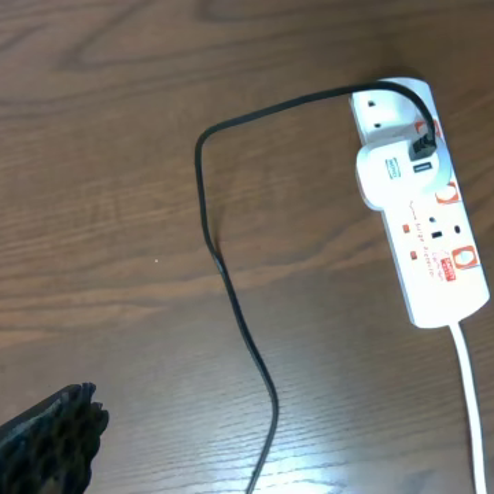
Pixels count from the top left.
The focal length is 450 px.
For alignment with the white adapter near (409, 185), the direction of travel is right.
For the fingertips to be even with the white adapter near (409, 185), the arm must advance 247 millimetres.
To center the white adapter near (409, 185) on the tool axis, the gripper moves 79 millimetres to the right and 26 millimetres down.
